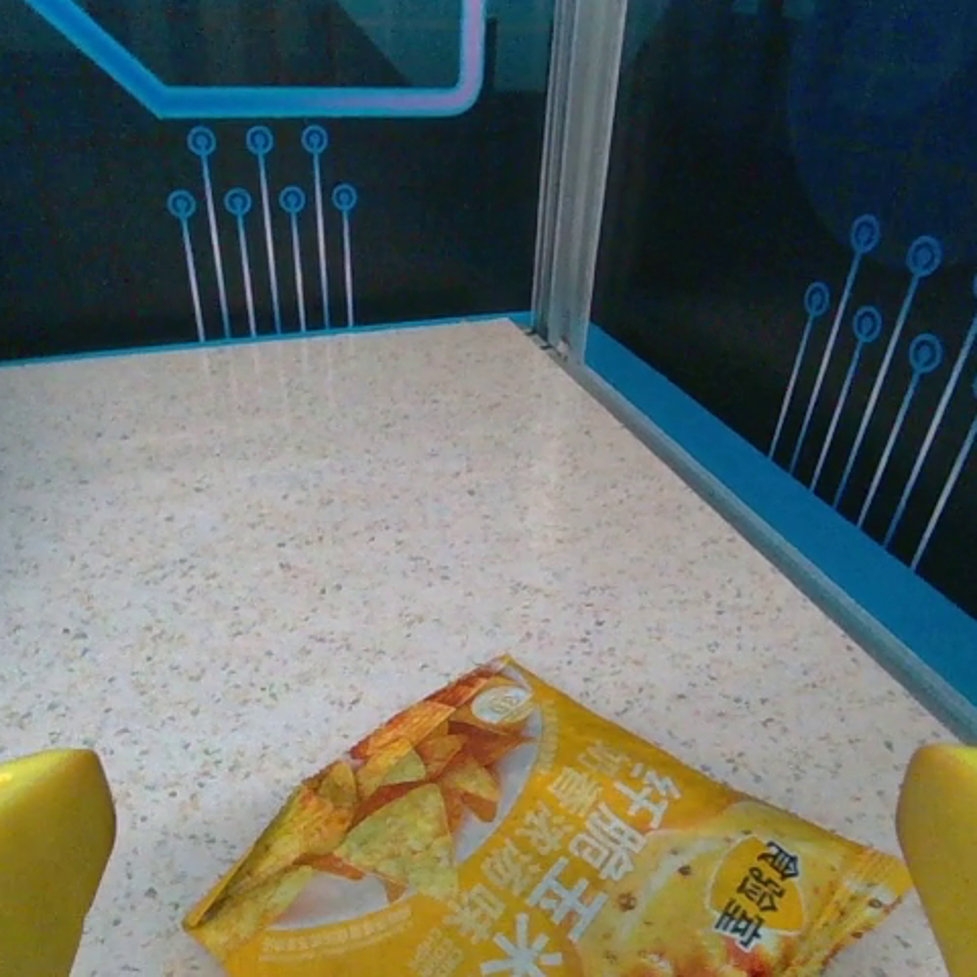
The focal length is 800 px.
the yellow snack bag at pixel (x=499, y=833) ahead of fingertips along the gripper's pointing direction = 82 mm
